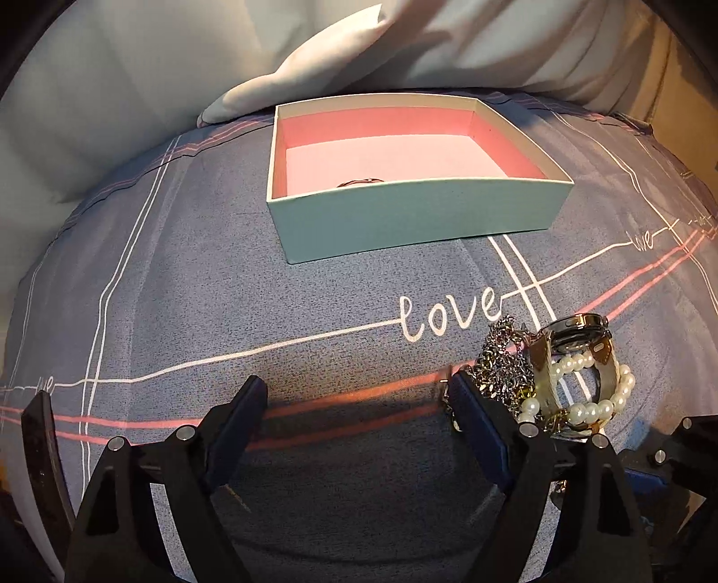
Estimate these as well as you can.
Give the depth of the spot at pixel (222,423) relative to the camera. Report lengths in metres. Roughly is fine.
0.08 m or so.

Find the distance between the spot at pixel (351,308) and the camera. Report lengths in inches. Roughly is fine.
The depth is 5 in.

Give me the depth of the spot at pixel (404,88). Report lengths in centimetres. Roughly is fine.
Depth: 29 cm.

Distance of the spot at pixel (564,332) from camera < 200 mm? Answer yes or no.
Yes.

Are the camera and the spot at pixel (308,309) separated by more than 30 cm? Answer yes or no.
No.

